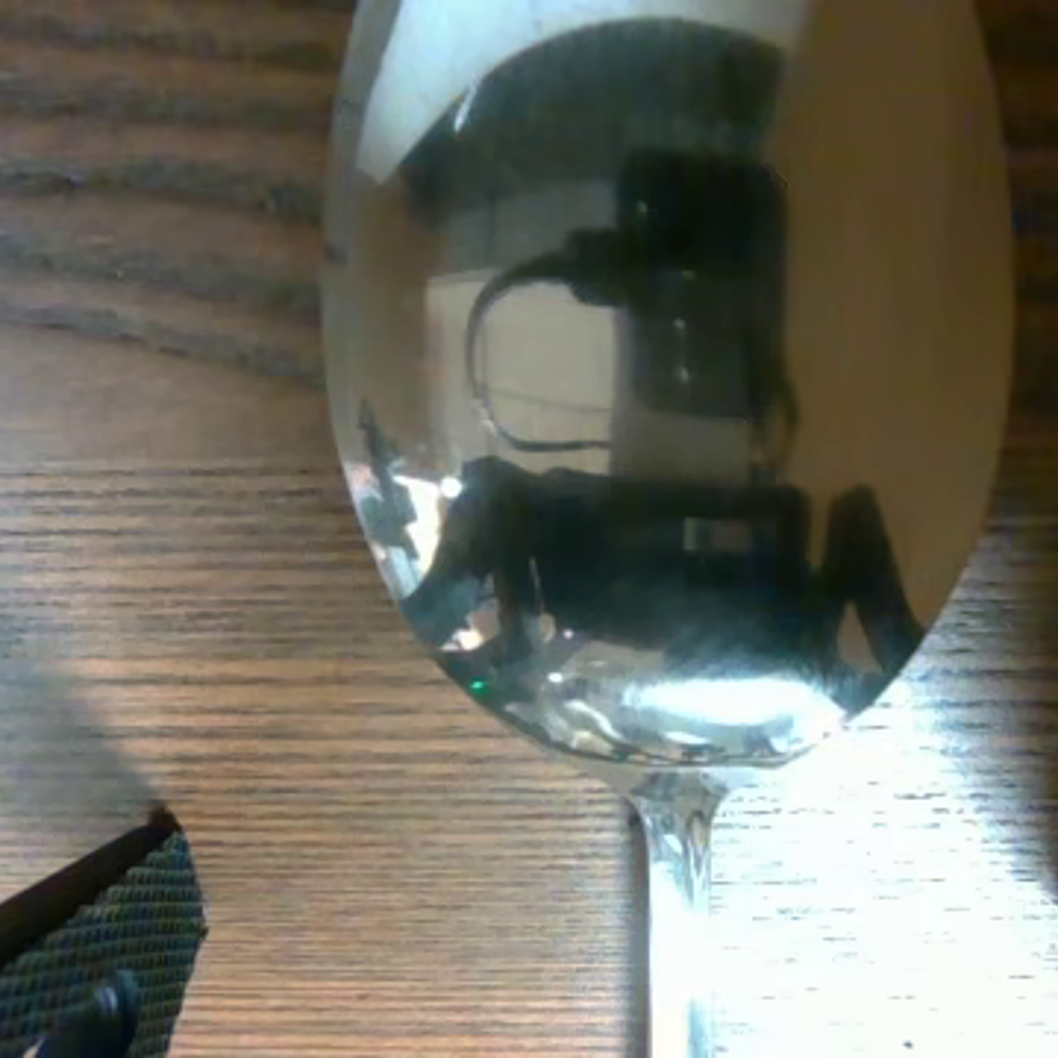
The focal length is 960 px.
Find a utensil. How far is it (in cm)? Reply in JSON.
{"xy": [671, 265], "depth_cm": 5.4}
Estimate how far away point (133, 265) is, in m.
0.065
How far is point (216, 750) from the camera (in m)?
0.088
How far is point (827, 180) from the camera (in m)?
0.053
